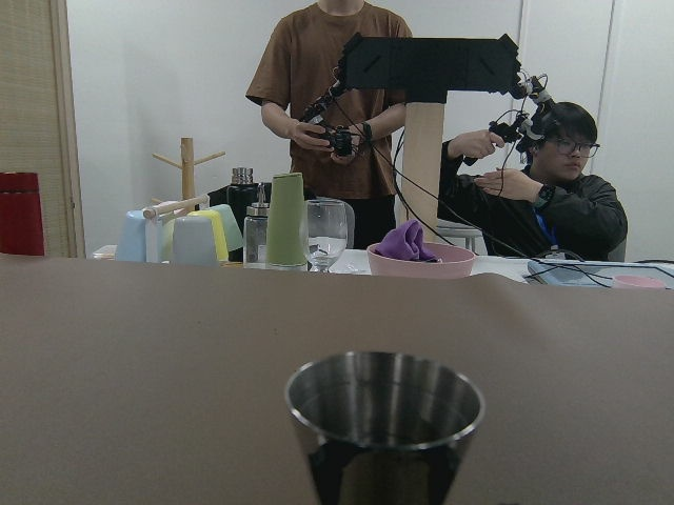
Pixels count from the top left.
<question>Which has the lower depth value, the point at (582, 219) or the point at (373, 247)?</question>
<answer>I'd say the point at (373, 247).</answer>
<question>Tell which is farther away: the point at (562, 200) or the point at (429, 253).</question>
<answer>The point at (562, 200) is farther.</answer>
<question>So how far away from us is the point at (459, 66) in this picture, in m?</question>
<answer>Roughly 1.19 m.</answer>
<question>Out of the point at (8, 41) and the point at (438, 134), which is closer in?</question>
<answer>The point at (438, 134), it seems.</answer>
